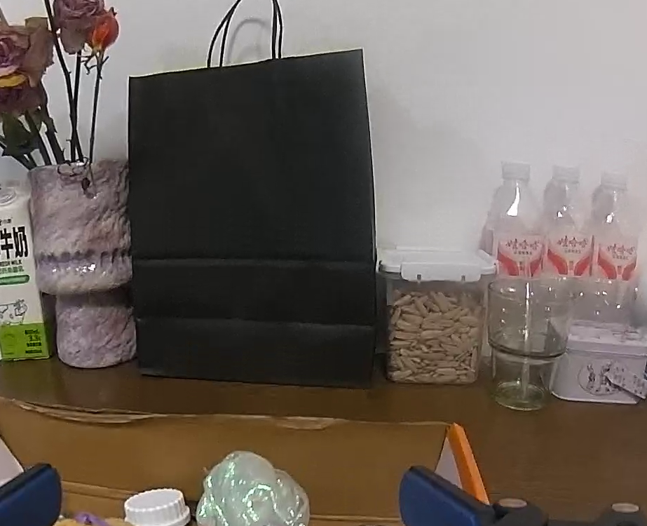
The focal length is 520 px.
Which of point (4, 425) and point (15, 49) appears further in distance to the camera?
point (15, 49)

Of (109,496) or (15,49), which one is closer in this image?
(109,496)

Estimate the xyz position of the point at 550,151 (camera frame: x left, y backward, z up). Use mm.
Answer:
(-268, -562, 137)

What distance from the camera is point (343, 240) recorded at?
49.4 cm

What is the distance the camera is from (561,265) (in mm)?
531

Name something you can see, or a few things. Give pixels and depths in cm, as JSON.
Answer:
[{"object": "shiny green bag", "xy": [249, 499], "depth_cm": 23.5}]

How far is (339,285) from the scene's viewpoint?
0.502 metres

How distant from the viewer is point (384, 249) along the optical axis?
60.5 centimetres

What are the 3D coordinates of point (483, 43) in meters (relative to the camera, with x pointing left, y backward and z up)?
(-0.192, -0.551, 0.257)

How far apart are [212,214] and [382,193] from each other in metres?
0.200

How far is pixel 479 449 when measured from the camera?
0.387 metres

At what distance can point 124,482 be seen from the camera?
1.004 feet

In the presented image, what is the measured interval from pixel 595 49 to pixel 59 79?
621mm

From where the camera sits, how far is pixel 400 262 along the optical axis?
0.503 meters

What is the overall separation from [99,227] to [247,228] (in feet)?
0.554

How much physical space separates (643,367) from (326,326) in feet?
1.103

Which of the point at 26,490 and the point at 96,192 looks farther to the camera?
the point at 96,192

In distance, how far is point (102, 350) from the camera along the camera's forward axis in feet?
1.838
